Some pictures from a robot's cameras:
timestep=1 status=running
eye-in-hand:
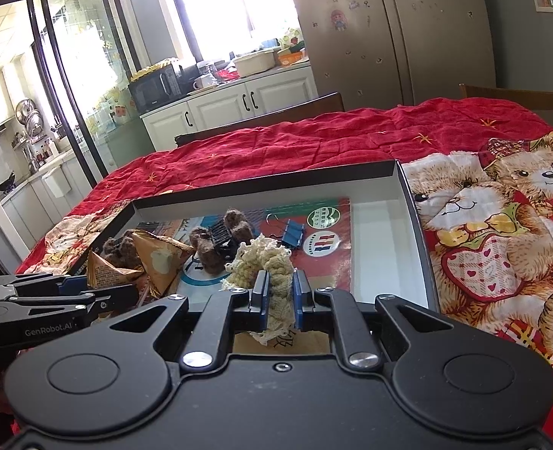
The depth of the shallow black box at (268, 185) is 27.3 cm.
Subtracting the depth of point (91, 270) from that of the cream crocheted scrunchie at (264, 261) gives -5.1 cm.
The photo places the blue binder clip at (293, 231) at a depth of 23.4 cm.
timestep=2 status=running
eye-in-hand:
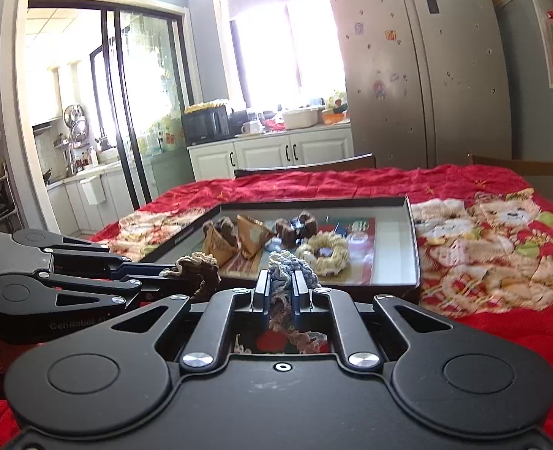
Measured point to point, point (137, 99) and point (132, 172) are 56.7 cm apart.
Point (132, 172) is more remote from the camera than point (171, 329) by 180.7 cm.
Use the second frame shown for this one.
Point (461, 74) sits 102.4 cm from the camera.
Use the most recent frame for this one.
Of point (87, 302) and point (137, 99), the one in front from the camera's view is point (87, 302).
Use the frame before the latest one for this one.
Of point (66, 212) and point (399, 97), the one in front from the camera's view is point (399, 97).
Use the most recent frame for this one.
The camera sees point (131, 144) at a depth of 177.4 cm.
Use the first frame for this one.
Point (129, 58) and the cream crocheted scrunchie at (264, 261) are 247.7 cm apart.
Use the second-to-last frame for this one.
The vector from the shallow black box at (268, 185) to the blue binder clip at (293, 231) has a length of 6.2 cm.
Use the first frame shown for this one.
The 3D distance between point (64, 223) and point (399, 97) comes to 130.7 cm.
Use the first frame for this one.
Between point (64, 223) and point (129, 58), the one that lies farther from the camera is point (129, 58).
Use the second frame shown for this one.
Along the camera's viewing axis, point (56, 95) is 272.5 cm out.
